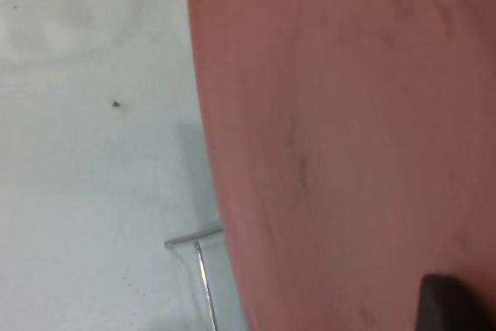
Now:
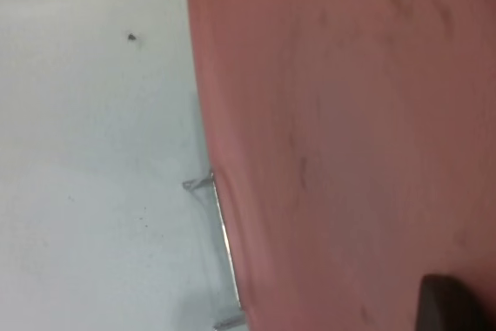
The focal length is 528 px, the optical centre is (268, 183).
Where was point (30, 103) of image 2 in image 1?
[18, 168]
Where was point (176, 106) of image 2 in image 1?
[158, 169]
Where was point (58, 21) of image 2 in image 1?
[46, 89]
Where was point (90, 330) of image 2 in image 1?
out of view
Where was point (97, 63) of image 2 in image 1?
[82, 128]
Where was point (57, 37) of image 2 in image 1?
[45, 104]
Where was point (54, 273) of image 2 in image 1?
out of view
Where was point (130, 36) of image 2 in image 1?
[114, 103]
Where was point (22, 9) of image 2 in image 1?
[10, 77]
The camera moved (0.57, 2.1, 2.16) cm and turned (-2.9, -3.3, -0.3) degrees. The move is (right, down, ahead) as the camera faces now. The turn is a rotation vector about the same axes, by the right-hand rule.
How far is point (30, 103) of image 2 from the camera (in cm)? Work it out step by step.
In image 1: (18, 168)
Lens distortion: small
Without the rotation = (18, 168) rotated by (2.9, 3.3, 0.3) degrees = (54, 141)
Shift in y = 141 − 103 = 38 px
Pixels from centre = 141 − 183 = -42 px
Depth = (focal length × move down − pixels from centre × move ahead) / shift = (528 × 2.1 − (-42) × 2.16) / 38 = (1108.8 − (-90.72)) / 38 = 1199.52 / 38 = 31.6 cm
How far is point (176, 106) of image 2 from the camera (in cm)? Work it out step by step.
In image 1: (158, 169)
Lens distortion: small
Without the rotation = (158, 169) rotated by (2.9, 3.3, 0.3) degrees = (189, 142)
Shift in y = 142 − 106 = 36 px
Pixels from centre = 142 − 183 = -41 px
Depth = (focal length × move down − pixels from centre × move ahead) / shift = (528 × 2.1 − (-41) × 2.16) / 36 = (1108.8 − (-88.56)) / 36 = 1197.36 / 36 = 33.3 cm
